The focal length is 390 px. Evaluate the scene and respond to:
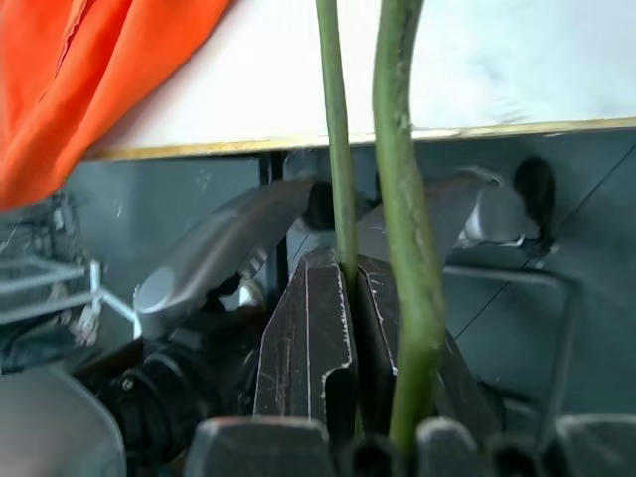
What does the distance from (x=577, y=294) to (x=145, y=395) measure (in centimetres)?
72.6

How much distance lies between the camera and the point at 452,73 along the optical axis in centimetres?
13.4

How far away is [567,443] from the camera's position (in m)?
0.045

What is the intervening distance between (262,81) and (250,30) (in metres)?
0.025

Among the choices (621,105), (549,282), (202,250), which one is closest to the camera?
(621,105)

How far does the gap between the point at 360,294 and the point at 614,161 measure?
76.9 cm

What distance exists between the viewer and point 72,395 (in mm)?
261

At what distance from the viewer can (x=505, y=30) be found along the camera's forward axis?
124 millimetres

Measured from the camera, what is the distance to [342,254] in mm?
80

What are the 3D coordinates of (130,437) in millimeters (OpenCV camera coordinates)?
(-125, 138, 265)

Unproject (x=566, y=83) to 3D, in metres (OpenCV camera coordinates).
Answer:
(0.077, -0.046, 0.118)

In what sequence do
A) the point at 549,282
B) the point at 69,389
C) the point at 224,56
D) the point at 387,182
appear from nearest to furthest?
the point at 387,182 < the point at 224,56 < the point at 69,389 < the point at 549,282

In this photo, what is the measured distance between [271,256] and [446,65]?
1.339 feet

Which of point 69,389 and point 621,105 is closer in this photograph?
point 621,105

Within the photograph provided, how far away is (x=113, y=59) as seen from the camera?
0.638ft

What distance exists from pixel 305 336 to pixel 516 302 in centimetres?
80.5

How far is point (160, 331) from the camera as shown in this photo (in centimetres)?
41.3

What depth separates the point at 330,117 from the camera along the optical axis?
80 mm

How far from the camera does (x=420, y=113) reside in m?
0.142

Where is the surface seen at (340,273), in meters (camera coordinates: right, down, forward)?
(0.005, 0.007, 0.075)

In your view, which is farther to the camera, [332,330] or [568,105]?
[568,105]

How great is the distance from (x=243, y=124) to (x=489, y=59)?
10.9cm

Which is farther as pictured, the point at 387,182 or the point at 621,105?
the point at 621,105
